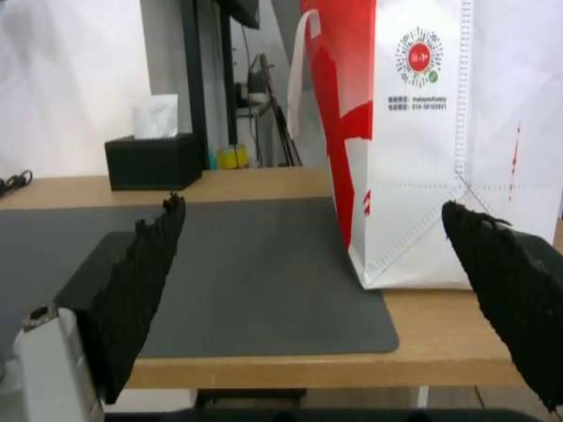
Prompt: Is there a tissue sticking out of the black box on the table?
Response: Yes, a white tissue is sticking out of the top of it.

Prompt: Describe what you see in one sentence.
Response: A red and white bag stands on a wooden table partly covered by a dark grey mat, with a black tissue box behind it and my black gripper fingers on either side of the view.

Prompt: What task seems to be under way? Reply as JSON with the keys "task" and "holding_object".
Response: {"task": "unclear, possibly approaching the bag on the table", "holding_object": false}

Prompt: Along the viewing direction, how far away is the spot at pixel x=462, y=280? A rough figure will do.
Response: 0.35 m

